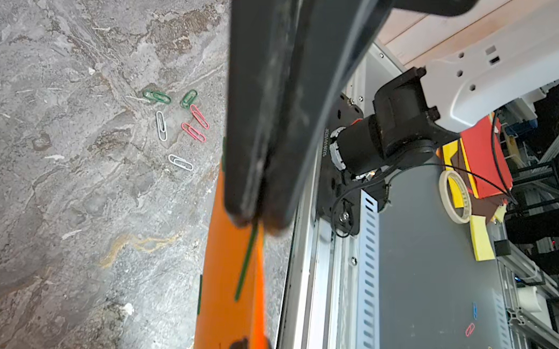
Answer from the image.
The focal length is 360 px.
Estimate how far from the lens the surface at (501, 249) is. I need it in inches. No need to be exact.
~29 in.
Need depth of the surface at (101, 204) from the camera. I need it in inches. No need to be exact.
~10 in.
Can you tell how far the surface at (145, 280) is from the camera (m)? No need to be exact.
~0.27 m.
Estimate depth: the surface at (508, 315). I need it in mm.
~698 mm.
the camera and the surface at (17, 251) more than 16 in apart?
Nope.
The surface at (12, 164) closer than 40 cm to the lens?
Yep.
